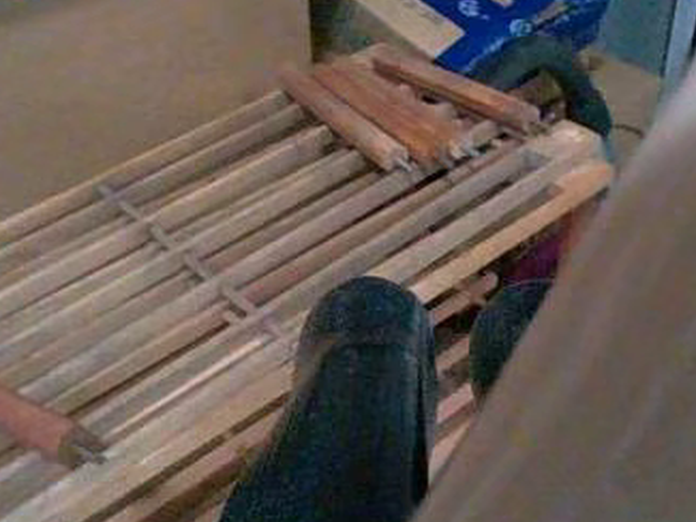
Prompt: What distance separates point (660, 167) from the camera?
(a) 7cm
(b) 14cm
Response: a

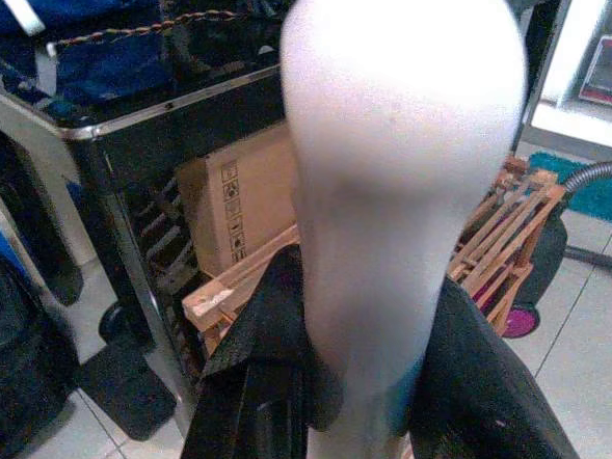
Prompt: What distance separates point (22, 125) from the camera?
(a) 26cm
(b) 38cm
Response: b

